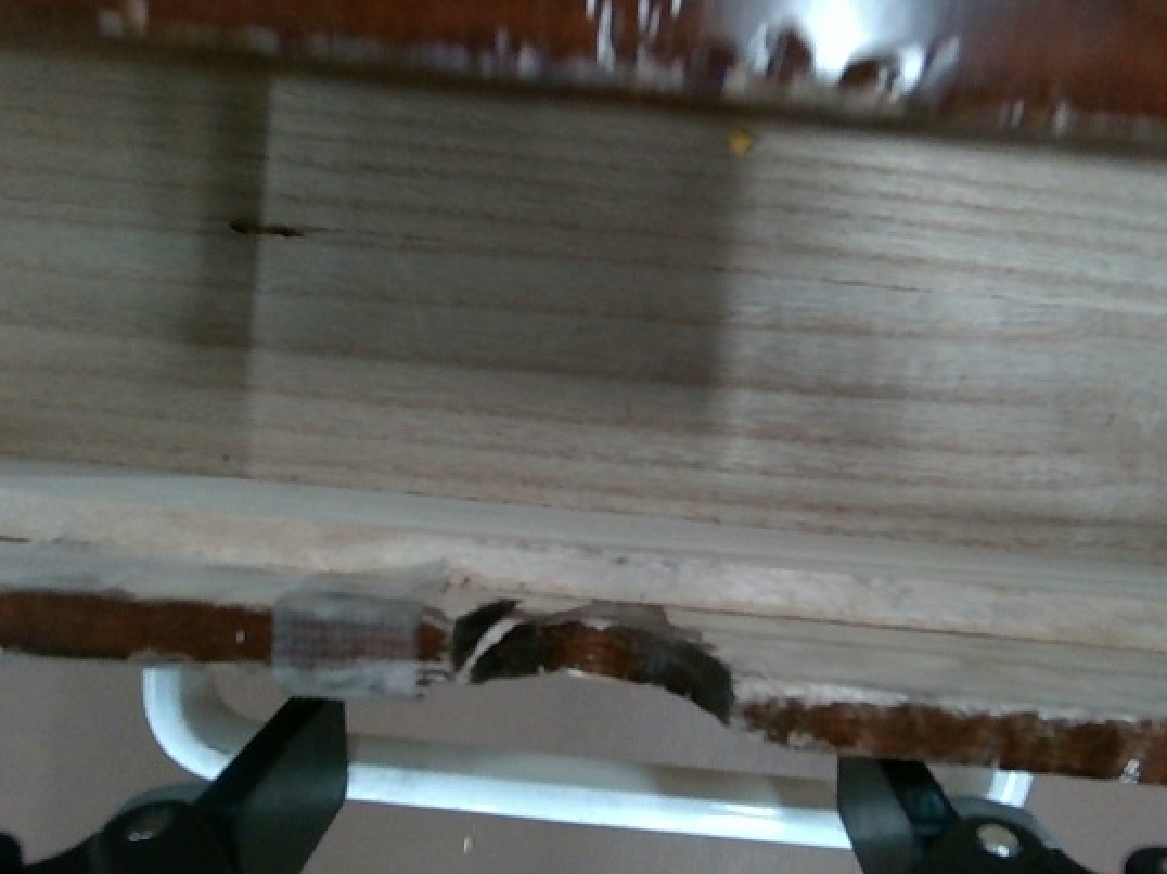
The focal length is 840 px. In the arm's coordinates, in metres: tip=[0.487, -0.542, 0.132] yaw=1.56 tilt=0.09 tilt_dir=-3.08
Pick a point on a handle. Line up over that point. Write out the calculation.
Handle: pixel (593, 788)
Spot straight below the gripper: (593, 724)
Error right in the picture ≈ 0.000 m
Error up in the picture ≈ -0.009 m
Picture right, in the arm's axes = (cos(yaw), sin(yaw)) = (cos(1.56), sin(1.56)) = (0.011, 1.000)
Picture up, in the arm's axes = (-sin(yaw), cos(yaw)) = (-1.000, 0.011)
Move = error right · picture right + error up · picture up = 0.000 · (0.011, 1.000) + (-0.009) · (-1.000, 0.011) = (0.009, 0.000) m
New position = tip + move = (0.487, -0.542) + (0.009, 0.000) = (0.496, -0.542) m
Distance to move = √(0.009² + 0.000²) = 0.009 m
Lined up already (within 0.02 m)? 0.009 < 0.02, so yes
